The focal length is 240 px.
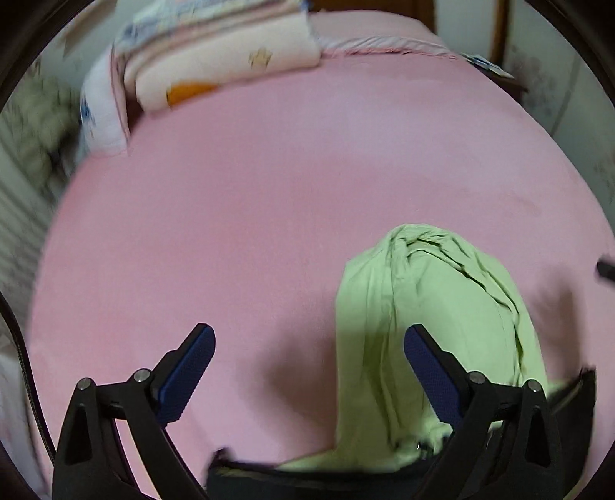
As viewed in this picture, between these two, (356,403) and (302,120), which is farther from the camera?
(302,120)

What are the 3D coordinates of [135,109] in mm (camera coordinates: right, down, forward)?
(-619, -546, 551)

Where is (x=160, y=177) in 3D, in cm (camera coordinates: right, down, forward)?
(-27.7, -15.9, 36.9)

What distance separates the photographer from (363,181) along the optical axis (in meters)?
0.28

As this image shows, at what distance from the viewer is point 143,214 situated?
1.064ft

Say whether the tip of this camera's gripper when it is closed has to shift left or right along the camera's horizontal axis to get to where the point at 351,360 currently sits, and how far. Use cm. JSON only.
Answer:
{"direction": "right", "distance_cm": 3.7}

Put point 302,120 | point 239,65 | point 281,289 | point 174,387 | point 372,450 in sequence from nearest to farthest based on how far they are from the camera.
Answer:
point 174,387 → point 372,450 → point 281,289 → point 302,120 → point 239,65

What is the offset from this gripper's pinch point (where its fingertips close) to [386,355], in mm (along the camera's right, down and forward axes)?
(65, 42, 42)

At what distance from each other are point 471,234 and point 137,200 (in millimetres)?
530

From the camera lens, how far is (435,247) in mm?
218

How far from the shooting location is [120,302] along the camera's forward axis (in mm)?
248

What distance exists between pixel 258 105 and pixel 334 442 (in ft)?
1.95

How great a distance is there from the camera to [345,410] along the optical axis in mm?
162

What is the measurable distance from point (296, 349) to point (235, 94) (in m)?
0.66

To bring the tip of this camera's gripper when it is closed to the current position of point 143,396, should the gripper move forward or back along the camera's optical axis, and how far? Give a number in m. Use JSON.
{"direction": "back", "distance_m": 0.078}

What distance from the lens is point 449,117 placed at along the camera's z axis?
0.35 meters

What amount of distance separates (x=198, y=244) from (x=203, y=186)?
0.11m

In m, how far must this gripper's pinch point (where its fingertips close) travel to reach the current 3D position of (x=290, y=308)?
0.09

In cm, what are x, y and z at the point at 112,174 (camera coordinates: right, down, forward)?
(-52.1, -23.2, 44.4)

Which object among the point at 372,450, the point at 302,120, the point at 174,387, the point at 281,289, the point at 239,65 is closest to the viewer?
the point at 174,387

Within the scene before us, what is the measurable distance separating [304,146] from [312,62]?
1.544ft

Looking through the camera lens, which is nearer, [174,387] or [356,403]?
[174,387]

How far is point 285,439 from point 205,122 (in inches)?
23.53

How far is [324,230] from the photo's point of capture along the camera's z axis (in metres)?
0.26

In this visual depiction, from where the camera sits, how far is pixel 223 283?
0.788 feet

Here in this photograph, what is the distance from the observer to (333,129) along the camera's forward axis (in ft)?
1.16

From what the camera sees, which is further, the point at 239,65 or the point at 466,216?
the point at 239,65
